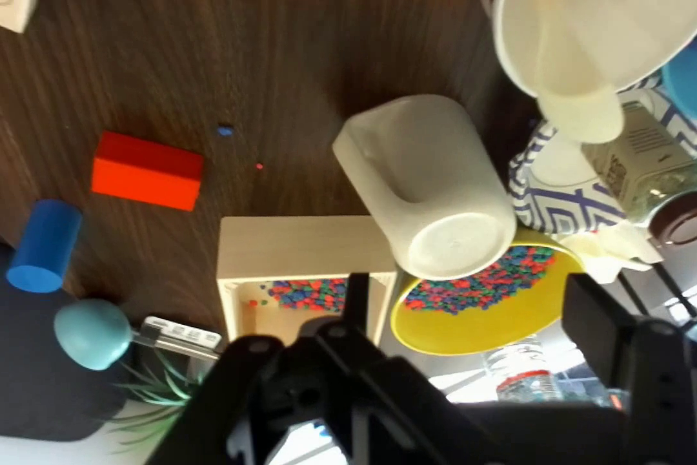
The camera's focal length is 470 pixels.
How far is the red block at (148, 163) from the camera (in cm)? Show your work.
True span ≈ 4.0 cm
Edge pixels: (141, 201), (153, 142)
Span in pixels = sqrt((153 - 141)^2 + (201 - 142)^2) = 60 px
Depth = focal length * true span / span in pixels = 470 * 4.0 / 60 = 31.3 cm
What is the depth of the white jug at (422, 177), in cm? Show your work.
True span ≈ 12.7 cm
Edge pixels: (387, 103), (469, 274)
Span in pixels = sqrt((469 - 387)^2 + (274 - 103)^2) = 190 px
Depth = focal length * true span / span in pixels = 470 * 12.7 / 190 = 31.4 cm
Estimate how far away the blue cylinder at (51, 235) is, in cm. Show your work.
True span ≈ 6.7 cm
Edge pixels: (29, 291), (64, 203)
Span in pixels = sqrt((64 - 29)^2 + (291 - 203)^2) = 95 px
Depth = focal length * true span / span in pixels = 470 * 6.7 / 95 = 33.1 cm
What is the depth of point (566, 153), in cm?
38.7
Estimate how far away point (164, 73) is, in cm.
28.5
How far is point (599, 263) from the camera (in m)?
0.517
